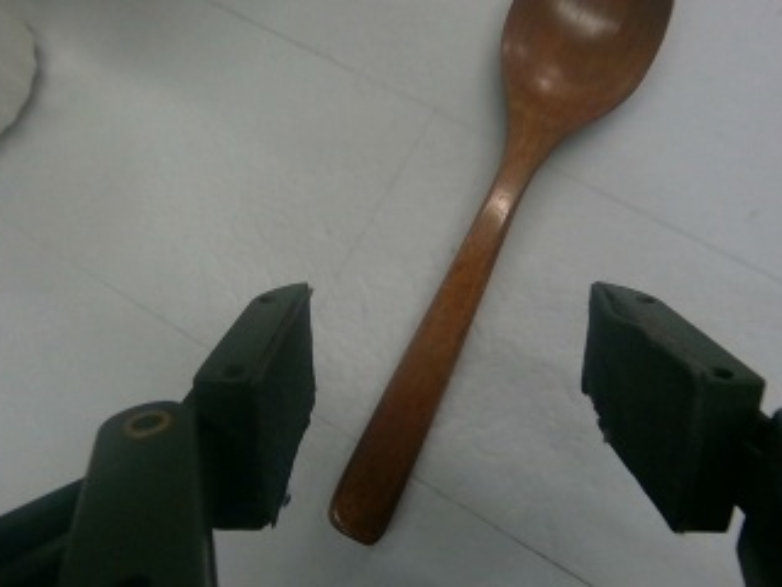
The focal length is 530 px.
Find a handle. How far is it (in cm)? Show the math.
Pixel: (372, 483)
Edges: (349, 534), (528, 150)
Size in pixels = sqrt((528 - 349)**2 + (534 - 150)**2) = 424 px
True size ~ 11.1 cm
Depth = focal length * true size / size in pixels = 530 * 11.1 / 424 = 13.9 cm
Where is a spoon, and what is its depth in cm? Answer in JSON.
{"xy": [580, 42], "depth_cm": 14.1}
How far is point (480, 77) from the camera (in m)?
0.16
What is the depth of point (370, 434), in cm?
14.1
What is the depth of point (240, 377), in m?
0.07
